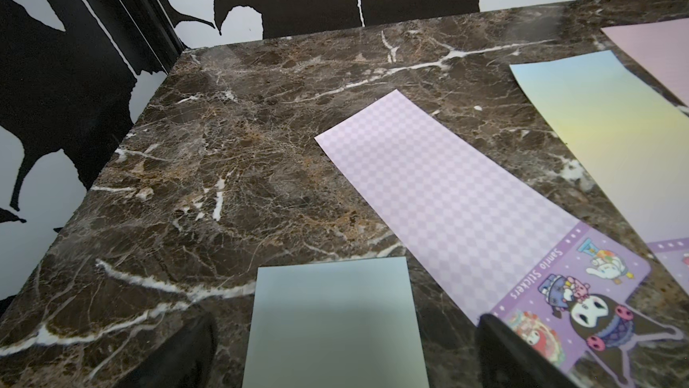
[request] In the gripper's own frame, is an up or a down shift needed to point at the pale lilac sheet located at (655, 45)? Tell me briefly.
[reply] You'd move up.
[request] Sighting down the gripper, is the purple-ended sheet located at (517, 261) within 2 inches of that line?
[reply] no
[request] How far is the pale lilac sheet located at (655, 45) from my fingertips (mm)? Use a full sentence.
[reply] The distance from the fingertips to the pale lilac sheet located at (655, 45) is 385 millimeters.
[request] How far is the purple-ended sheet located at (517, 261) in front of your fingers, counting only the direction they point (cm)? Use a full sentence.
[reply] To be level with the purple-ended sheet located at (517, 261), the gripper must still advance 6 centimeters.
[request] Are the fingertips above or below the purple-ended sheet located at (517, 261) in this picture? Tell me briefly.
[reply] In the picture, the fingertips are below the purple-ended sheet located at (517, 261).
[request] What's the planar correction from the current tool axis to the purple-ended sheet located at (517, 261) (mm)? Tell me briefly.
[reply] Move 106 millimeters right and 27 millimeters down.
